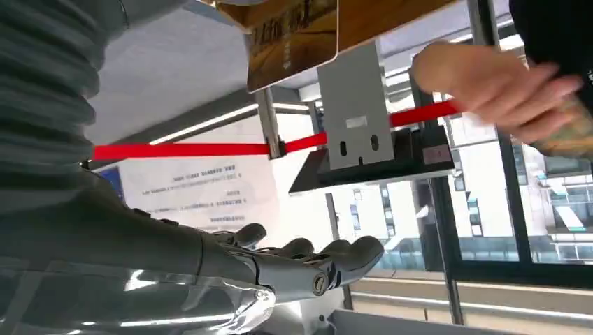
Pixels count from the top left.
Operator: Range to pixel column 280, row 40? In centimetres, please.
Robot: 15.1 centimetres
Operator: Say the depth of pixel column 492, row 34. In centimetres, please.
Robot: 85.0 centimetres
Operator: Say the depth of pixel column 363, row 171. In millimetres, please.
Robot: 925 millimetres
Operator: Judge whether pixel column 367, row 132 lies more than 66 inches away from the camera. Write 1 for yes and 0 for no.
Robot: 0
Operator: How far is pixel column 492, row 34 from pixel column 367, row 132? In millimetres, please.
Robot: 441 millimetres
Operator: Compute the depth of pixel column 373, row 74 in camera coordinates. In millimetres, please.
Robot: 932 millimetres
